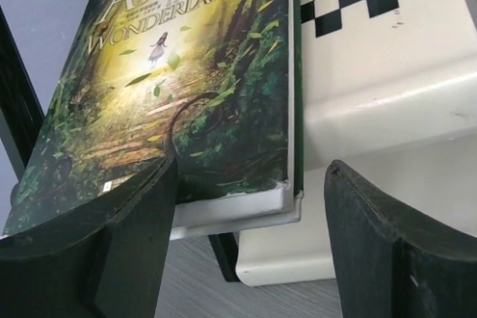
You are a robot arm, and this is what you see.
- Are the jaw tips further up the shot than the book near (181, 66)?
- no
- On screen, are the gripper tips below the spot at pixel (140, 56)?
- yes
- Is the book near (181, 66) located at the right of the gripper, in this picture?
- no
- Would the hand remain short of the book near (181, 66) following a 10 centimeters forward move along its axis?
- no
